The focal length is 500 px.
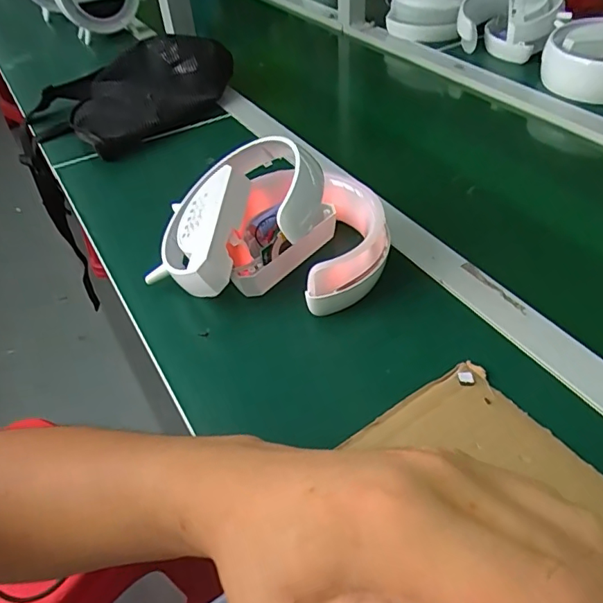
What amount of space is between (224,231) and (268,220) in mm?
44

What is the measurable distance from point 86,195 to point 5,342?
0.980 metres

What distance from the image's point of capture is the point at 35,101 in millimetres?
734

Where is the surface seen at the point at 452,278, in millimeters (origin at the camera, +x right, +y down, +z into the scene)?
(136, -21, 455)

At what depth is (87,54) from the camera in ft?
3.623

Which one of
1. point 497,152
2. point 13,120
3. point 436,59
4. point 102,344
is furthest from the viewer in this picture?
point 13,120

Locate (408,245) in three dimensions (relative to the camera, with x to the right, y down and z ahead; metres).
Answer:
(0.098, -0.051, 0.460)

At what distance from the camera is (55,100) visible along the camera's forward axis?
2.395 feet

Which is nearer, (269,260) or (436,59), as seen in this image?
(269,260)

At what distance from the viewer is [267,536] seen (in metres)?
0.151

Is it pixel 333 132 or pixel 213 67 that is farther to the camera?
pixel 333 132

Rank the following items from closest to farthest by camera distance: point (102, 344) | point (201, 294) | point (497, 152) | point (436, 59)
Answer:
point (201, 294)
point (436, 59)
point (497, 152)
point (102, 344)

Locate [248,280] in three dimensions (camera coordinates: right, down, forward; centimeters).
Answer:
(-4.5, -1.8, 43.2)

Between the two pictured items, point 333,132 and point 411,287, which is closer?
point 411,287

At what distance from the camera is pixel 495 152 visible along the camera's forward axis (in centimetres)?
106.4

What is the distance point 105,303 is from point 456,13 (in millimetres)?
1112

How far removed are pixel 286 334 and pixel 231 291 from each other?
61mm

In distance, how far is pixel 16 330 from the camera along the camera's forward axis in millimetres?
1471

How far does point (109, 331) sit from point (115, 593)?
2.902 ft

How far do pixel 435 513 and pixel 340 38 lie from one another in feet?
3.382

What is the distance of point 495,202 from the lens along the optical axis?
1.089 meters

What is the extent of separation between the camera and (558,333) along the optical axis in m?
0.404

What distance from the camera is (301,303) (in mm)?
430
